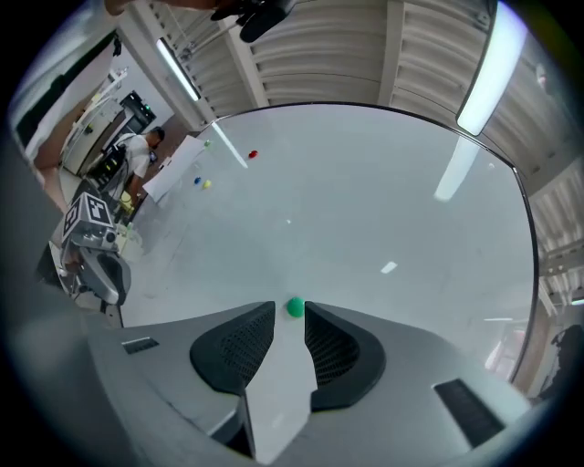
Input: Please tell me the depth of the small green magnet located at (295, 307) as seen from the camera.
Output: 132 mm
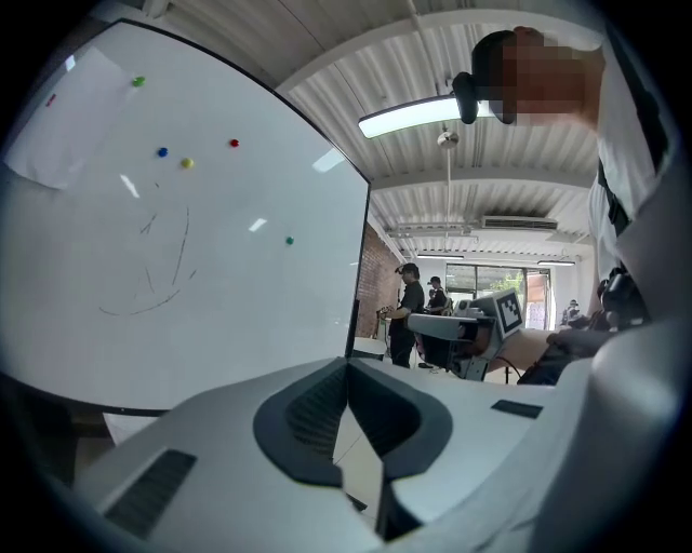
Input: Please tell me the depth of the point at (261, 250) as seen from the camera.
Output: 381 mm
